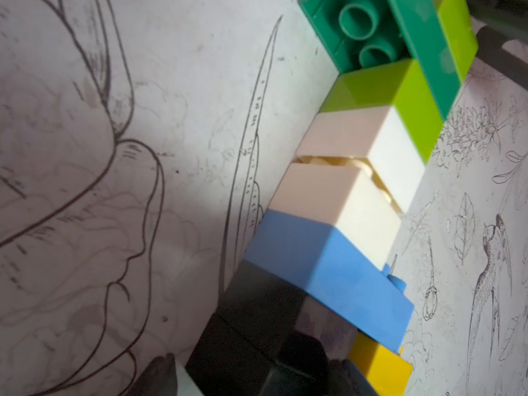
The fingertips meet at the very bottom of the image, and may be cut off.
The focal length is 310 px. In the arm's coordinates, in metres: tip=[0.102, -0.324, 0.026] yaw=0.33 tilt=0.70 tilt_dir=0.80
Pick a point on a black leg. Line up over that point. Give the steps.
Black leg: at (256, 361)
Spot straight below the gripper: (253, 377)
Offset right in the image ≈ -0.002 m
Offset up in the image ≈ 0.009 m
Image right, in the arm's axes = (cos(yaw), sin(yaw)) = (cos(0.33), sin(0.33)) = (0.946, 0.324)
Image up, in the arm's axes = (-sin(yaw), cos(yaw)) = (-0.324, 0.946)
Move = offset right × image right + offset up × image up = -0.002 × (0.946, 0.324) + 0.009 × (-0.324, 0.946) = (-0.005, 0.008) m
Target = tip + move = (0.102, -0.324) + (-0.005, 0.008) = (0.097, -0.316) m
Distance to move = √((-0.005)² + 0.008²) = 0.009 m
Lined up to begin with (within 0.02 m)? 0.009 < 0.02, so yes
